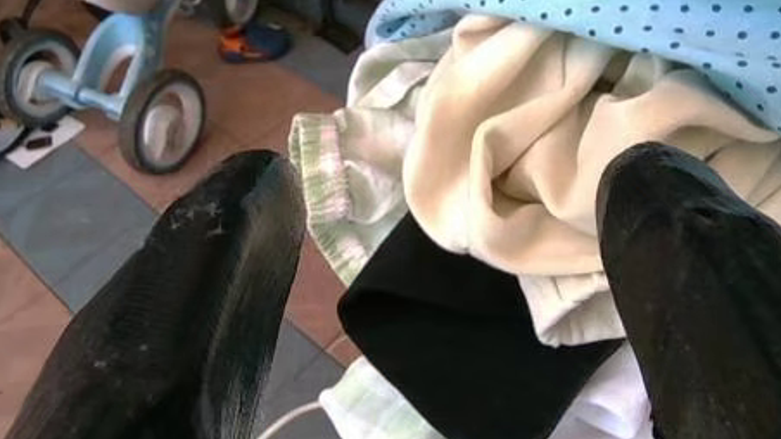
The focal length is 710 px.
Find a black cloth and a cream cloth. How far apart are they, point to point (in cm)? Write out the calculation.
Black cloth: at (470, 334), depth ≈ 23.2 cm
Cream cloth: at (539, 146), depth ≈ 21.4 cm
Difference in the image plane ≈ 6.5 cm
Depth difference = 23.2 - 21.4 = 1.8 cm
Total distance = sqrt(difference in the image plane^2 + depth difference^2) = sqrt(6.5^2 + 1.8^2) = 6.7 cm
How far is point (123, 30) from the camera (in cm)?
117.2
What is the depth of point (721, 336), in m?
0.069
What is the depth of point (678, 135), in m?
0.197
